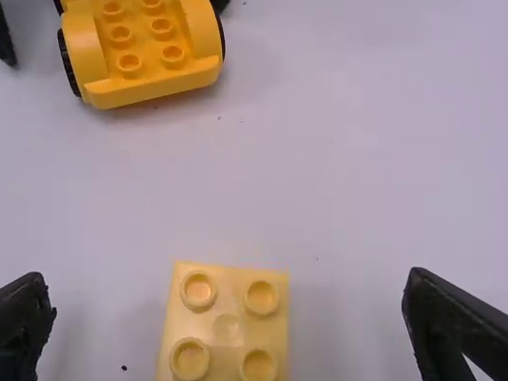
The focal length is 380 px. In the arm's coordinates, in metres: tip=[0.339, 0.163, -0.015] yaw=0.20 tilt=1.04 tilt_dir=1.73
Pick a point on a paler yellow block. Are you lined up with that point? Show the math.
Paler yellow block: pixel (226, 325)
Where the gripper would land if lowered vertically: (225, 297)
Error right in the image ≈ 0.000 m
Error up in the image ≈ -0.007 m
Image right, in the arm's axes = (cos(yaw), sin(yaw)) = (cos(0.20), sin(0.20)) = (0.980, 0.199)
Image up, in the arm's axes = (-sin(yaw), cos(yaw)) = (-0.199, 0.980)
Move = error right × image right + error up × image up = 0.000 × (0.980, 0.199) + (-0.007) × (-0.199, 0.980) = (0.001, -0.007) m
New position = tip + move = (0.339, 0.163) + (0.001, -0.007) = (0.340, 0.156) m
Length of the move = √(0.001² + (-0.007)²) = 0.007 m
Lined up (within 0.02 m)? 0.007 < 0.02, so yes
